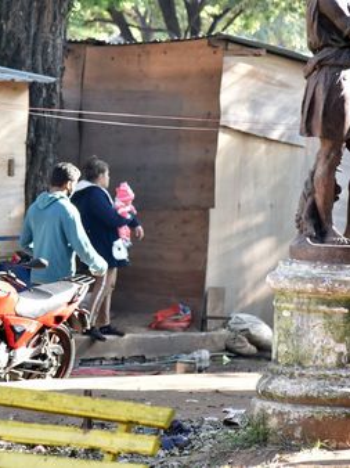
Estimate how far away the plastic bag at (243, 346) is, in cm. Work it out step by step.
Edge pixels: (224, 342), (258, 350)
Actual size ≈ 37.3 cm
Size in the image = √((258 - 224)² + (350 - 342)²) = 35 px
Focal length ≈ 1540 px
Depth = focal length × actual size / size in the image = 1540 × 37.3 / 35 = 1641.2 cm
